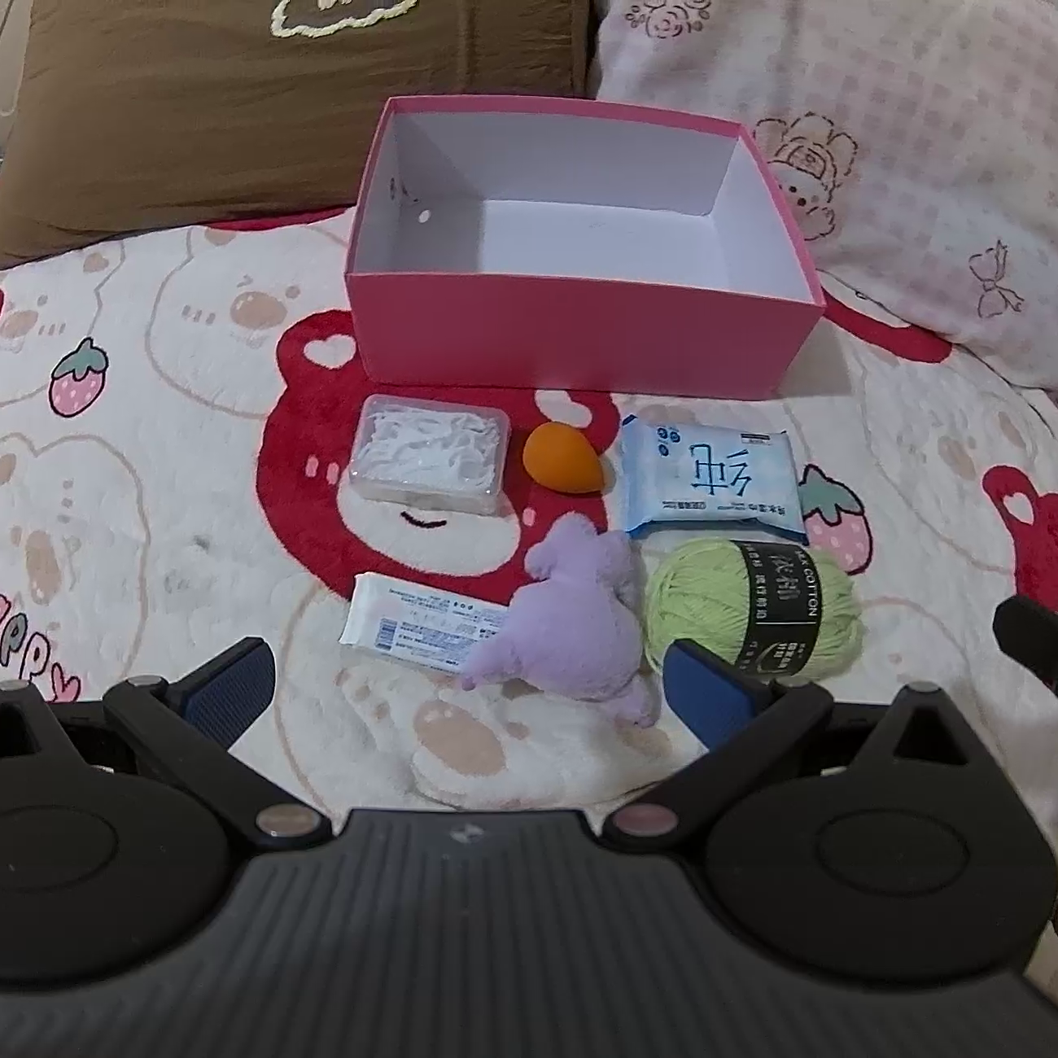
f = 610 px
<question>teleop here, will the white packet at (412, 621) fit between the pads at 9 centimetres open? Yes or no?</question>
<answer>Yes.</answer>
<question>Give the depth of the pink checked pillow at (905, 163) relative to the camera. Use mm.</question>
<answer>Somewhere near 356 millimetres.</answer>
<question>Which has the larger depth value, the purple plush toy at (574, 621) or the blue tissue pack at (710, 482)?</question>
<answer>I'd go with the blue tissue pack.</answer>
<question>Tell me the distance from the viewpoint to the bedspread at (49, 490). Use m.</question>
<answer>Around 0.368 metres.</answer>
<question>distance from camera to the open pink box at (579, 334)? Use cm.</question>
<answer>It's about 35.0 centimetres away.</answer>
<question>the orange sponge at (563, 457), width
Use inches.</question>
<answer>The orange sponge at (563, 457): about 2.1 inches.</answer>
